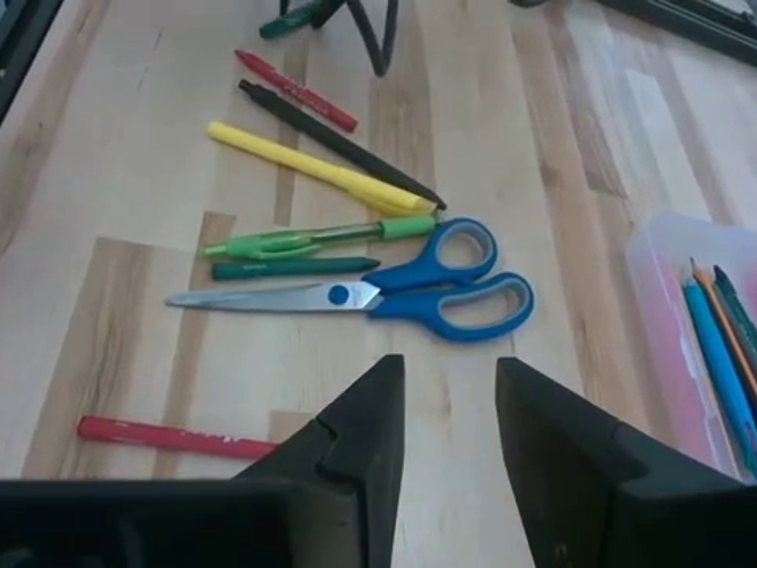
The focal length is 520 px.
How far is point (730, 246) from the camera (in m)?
0.377
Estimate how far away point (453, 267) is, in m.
0.304
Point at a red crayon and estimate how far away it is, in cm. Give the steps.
Position in the image: (281, 81)
Endpoints: (235, 52), (355, 127)
Size in pixels = √((355 - 235)² + (127 - 52)²) = 142 px
Physical size ≈ 9.0 cm
Distance = focal length · physical size / size in pixels = 520 · 9.0 / 142 = 33.0 cm
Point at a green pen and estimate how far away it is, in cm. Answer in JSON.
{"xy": [281, 245], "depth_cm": 26.1}
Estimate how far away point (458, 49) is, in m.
0.418
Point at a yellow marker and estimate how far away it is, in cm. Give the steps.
Position in the image: (382, 196)
Endpoints: (208, 127), (424, 214)
Size in pixels = √((424 - 208)² + (214 - 127)²) = 233 px
Physical size ≈ 13.1 cm
Distance = focal length · physical size / size in pixels = 520 · 13.1 / 233 = 29.2 cm
